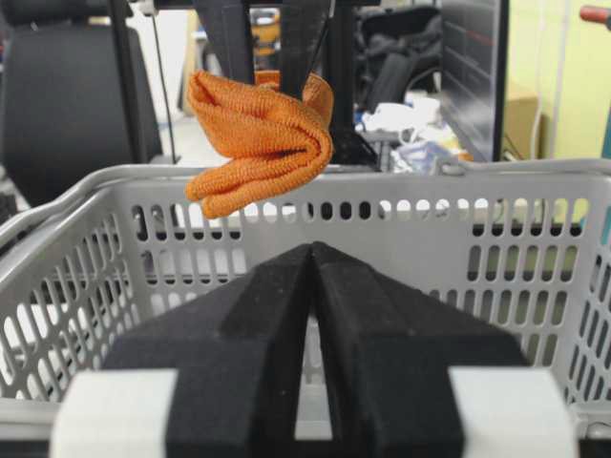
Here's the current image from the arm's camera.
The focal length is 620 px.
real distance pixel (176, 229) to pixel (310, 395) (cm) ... 16
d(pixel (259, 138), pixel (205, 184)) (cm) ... 3
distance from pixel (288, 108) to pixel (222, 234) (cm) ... 26
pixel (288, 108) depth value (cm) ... 21
